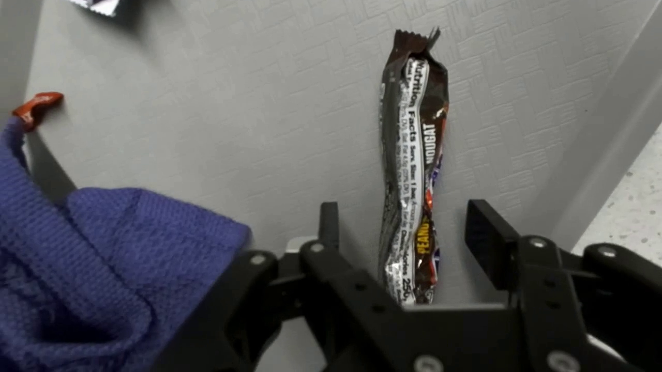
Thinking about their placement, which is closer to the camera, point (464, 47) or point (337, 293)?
point (337, 293)

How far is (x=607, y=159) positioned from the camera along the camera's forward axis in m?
0.16

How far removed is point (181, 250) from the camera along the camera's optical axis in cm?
19.5

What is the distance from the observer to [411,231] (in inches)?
6.58

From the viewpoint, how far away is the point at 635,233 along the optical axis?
18.2 cm

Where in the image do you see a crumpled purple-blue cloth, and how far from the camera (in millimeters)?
[103,268], 188 millimeters

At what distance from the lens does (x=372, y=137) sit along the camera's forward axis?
7.34 inches

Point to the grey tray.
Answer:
(259, 103)

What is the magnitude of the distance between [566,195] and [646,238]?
0.05 metres

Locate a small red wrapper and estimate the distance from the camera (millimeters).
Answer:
(38,106), 202 millimeters

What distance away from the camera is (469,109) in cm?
17.7

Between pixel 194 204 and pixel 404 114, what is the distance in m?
0.12

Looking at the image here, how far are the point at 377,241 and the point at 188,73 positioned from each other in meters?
0.13

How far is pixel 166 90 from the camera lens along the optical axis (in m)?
0.20

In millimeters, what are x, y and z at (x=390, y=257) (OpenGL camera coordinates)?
(25, -34, -171)

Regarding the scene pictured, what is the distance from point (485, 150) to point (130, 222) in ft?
0.60

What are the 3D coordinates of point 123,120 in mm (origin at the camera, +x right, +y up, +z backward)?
(-113, 33, -202)

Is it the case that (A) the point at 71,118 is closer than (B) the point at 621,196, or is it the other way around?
(B) the point at 621,196

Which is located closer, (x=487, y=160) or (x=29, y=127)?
(x=487, y=160)

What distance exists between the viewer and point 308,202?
0.20 metres
